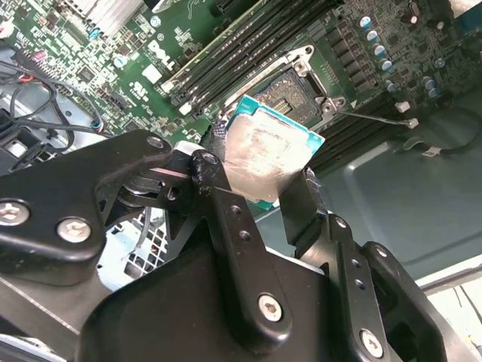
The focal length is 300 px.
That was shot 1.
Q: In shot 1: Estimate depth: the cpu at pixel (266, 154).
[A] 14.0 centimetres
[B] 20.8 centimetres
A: [A]
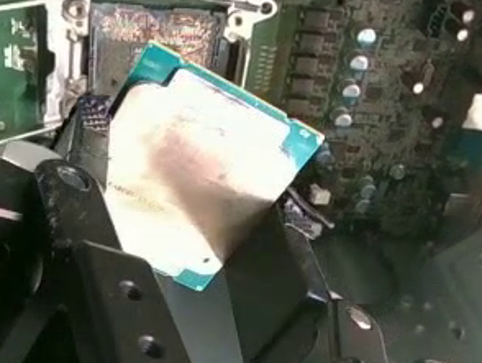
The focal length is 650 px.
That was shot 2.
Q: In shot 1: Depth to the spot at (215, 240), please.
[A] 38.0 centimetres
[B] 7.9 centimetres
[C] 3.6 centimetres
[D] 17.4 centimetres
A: [B]
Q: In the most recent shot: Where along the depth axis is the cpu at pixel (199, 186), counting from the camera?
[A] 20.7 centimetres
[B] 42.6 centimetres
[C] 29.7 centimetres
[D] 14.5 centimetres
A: [D]
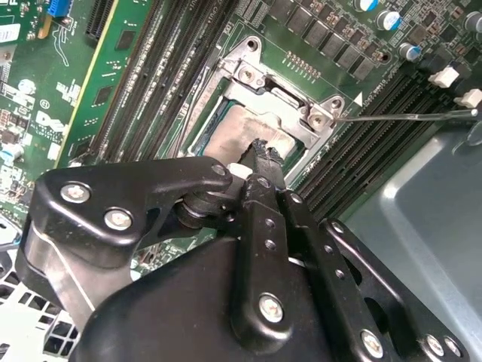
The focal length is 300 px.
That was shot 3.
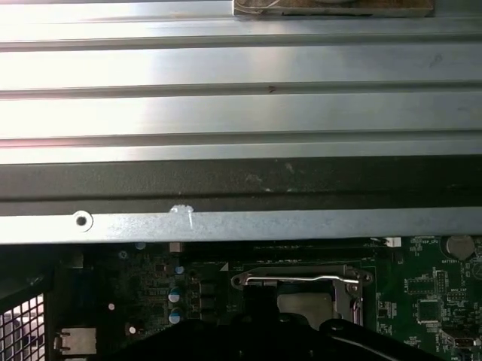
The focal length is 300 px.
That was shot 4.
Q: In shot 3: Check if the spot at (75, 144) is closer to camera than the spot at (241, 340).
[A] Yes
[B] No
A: [B]
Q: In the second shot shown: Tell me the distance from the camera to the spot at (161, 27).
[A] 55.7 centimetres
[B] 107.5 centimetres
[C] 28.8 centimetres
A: [C]
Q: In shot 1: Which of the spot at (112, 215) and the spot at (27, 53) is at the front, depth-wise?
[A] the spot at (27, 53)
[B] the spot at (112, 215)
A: [B]
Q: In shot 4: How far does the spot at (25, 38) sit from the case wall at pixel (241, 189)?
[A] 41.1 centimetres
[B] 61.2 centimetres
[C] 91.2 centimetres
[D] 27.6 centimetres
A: [D]
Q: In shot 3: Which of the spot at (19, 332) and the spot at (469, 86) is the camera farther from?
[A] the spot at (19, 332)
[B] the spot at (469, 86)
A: [A]
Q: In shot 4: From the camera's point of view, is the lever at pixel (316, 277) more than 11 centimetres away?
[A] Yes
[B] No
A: [A]
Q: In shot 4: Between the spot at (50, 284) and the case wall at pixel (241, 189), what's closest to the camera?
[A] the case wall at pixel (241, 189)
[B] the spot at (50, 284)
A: [A]
